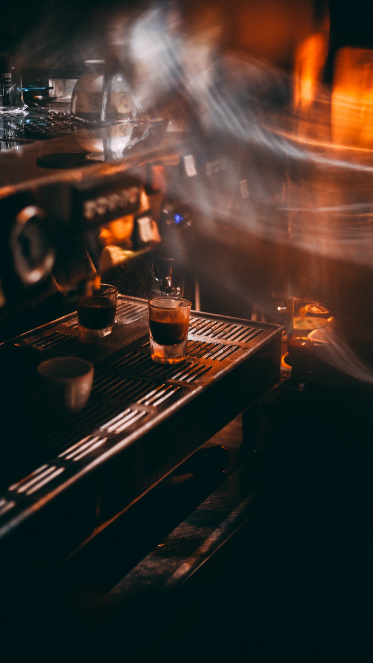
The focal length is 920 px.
Q1. Depth estimate for the shot glass of espresso near 169,329, please.
A1. Around 43 in

Q2. To grasp the shot glass of espresso near 169,329, what opening width is needed?
A2. Around 2 in

Q3. Is the white ceramic cup near 66,383's width bigger than 1.3 in? Reply YES or NO.
A3. YES

Q4. Give an estimate of the overall length of the shot glass of espresso near 169,329.
A4. Around 3 in

